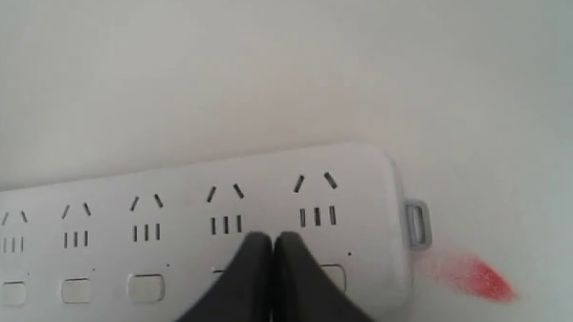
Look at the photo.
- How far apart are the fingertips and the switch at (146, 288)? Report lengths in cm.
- 11.5 centimetres
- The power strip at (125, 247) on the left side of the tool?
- Yes
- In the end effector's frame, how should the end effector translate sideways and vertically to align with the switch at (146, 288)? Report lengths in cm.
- Left 5.5 centimetres / down 5.8 centimetres
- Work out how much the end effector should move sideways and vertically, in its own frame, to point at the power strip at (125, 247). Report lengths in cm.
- Left 6.7 centimetres / down 4.5 centimetres
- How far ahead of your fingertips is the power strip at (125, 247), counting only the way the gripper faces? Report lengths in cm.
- 9.6 centimetres
